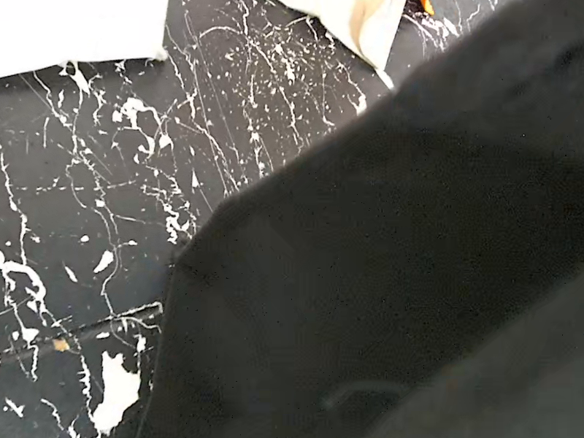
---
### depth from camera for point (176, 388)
~277 mm

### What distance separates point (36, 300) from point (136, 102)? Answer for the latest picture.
~142 mm

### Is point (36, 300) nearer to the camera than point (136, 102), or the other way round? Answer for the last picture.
point (36, 300)

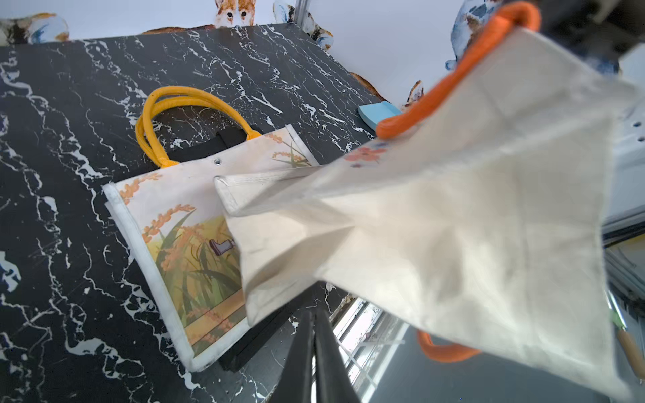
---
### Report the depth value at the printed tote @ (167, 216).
~313 mm

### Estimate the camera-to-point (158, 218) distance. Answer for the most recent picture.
~307 mm

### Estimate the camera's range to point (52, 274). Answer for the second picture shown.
~265 mm

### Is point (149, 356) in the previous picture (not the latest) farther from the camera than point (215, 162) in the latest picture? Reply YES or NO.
NO

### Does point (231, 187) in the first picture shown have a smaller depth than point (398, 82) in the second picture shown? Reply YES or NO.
YES

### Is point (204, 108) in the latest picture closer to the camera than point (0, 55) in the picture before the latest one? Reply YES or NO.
NO

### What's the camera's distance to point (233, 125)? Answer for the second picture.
~466 mm

